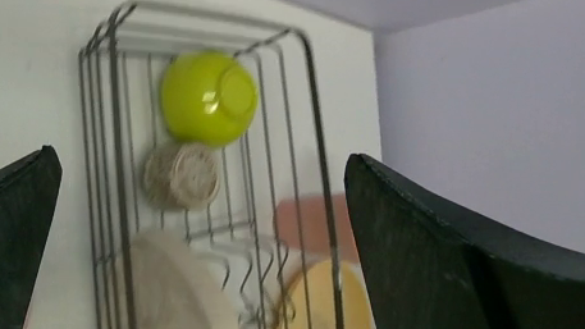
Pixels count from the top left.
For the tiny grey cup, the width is 74 mm.
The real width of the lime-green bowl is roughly 101 mm.
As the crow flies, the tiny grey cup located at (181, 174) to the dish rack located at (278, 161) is 223 mm.
